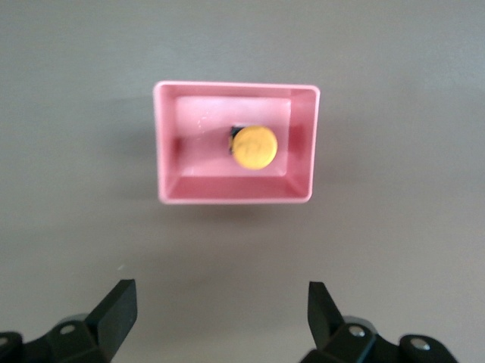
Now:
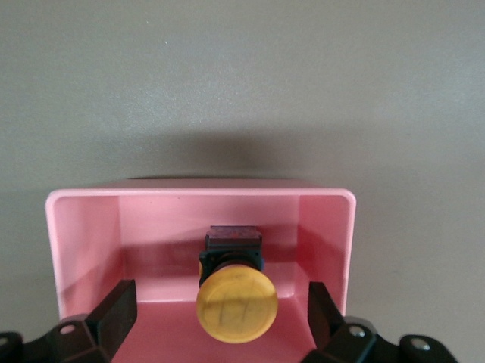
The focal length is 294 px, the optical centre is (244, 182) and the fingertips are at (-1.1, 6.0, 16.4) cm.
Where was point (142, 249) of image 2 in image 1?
[190, 139]
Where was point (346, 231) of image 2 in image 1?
[314, 113]
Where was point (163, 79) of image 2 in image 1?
[204, 27]
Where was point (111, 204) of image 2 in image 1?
[174, 105]
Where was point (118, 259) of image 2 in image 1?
[175, 144]
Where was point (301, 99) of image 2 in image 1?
[292, 42]
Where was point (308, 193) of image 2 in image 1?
[294, 87]
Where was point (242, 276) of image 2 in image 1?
[257, 129]
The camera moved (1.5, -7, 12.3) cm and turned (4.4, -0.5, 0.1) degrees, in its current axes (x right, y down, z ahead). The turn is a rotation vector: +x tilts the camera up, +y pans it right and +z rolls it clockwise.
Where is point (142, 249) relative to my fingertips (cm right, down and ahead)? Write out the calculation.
In image 1: (190, 139)
Lens distortion: small
Without the rotation = (190, 139) rotated by (-4.4, 0.5, -0.1) degrees = (193, 162)
Shift in y = 162 − 249 = -87 px
Pixels from centre = 162 − 182 = -20 px
Depth = (focal length × move down − pixels from centre × move ahead) / shift = (294 × (-7) − (-20) × 12.3) / (-87) = (-2058 − (-246)) / (-87) = -1812 / (-87) = 20.8 cm
Right of the camera = (x − centre x) × depth / focal length = (142 − 244) × 20.8 / 294 = -7.2 cm
Down from the camera = (y − centre y) × depth / focal length = (249 − 182) × 20.8 / 294 = 4.7 cm
From the fingertips = (right, down, depth) − fingertips = (-7.2, 4.7, 20.8) − (-1.1, 6.0, 16.4) = (-6.1, -1.3, 4.4) cm
Between the fingers? no
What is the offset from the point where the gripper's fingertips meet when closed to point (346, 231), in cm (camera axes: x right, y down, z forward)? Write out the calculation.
In image 1: (314, 113)
Lens distortion: small
Without the rotation = (314, 113) rotated by (-4.4, 0.5, -0.1) degrees = (316, 136)
Shift in y = 136 − 231 = -95 px
Pixels from centre = 136 − 182 = -46 px
Depth = (focal length × move down − pixels from centre × move ahead) / shift = (294 × (-7) − (-46) × 12.3) / (-95) = (-2058 − (-565.8)) / (-95) = -1492.2 / (-95) = 15.7 cm
Right of the camera = (x − centre x) × depth / focal length = (346 − 244) × 15.7 / 294 = 5.4 cm
Down from the camera = (y − centre y) × depth / focal length = (231 − 182) × 15.7 / 294 = 2.6 cm
From the fingertips = (right, down, depth) − fingertips = (5.4, 2.6, 15.7) − (-1.1, 6.0, 16.4) = (6.5, -3.4, -0.7) cm
Between the fingers? no
